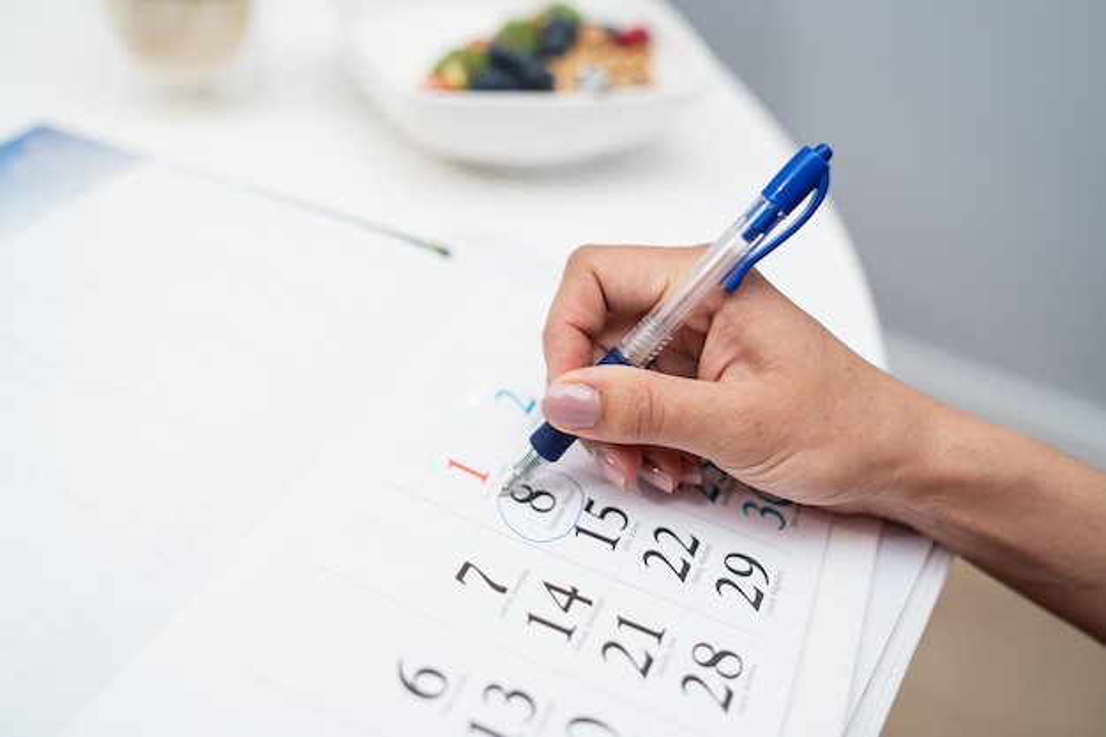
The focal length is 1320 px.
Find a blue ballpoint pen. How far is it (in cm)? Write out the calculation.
Location: (700, 285)
Opposite edges: (502, 490), (831, 151)
Span in pixels = sqrt((831 - 502)**2 + (490 - 151)**2) = 472 px
Physical span ~ 13.3 cm
Distance = focal length * physical span / span in pixels = 1320 * 13.3 / 472 = 37.2 cm
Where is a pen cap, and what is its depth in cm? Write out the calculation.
Location: (799, 177)
Opposite edges: (772, 204), (827, 147)
Span in pixels = sqrt((827 - 772)**2 + (204 - 147)**2) = 79 px
Physical span ~ 2.1 cm
Distance = focal length * physical span / span in pixels = 1320 * 2.1 / 79 = 35.1 cm
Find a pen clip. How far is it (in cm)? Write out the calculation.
Location: (797, 221)
Opposite edges: (732, 290), (831, 152)
Span in pixels = sqrt((831 - 732)**2 + (290 - 152)**2) = 170 px
Physical span ~ 4.6 cm
Distance = focal length * physical span / span in pixels = 1320 * 4.6 / 170 = 35.7 cm
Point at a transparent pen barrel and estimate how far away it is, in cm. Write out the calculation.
Location: (691, 290)
Opposite edges: (628, 359), (764, 200)
Span in pixels = sqrt((764 - 628)**2 + (359 - 200)**2) = 209 px
Physical span ~ 6.0 cm
Distance = focal length * physical span / span in pixels = 1320 * 6.0 / 209 = 37.9 cm
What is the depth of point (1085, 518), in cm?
40.6
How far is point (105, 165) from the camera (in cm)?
49.0
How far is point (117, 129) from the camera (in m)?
0.53
